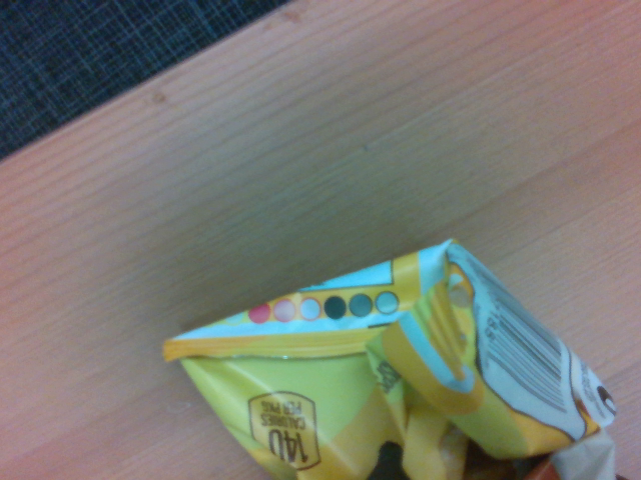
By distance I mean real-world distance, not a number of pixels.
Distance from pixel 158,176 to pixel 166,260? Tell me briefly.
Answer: Roughly 0.020 meters.
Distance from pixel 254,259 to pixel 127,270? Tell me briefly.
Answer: Roughly 0.031 meters.
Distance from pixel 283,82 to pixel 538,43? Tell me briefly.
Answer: Roughly 0.062 meters.
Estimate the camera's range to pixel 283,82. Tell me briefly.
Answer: It's about 0.145 meters away.
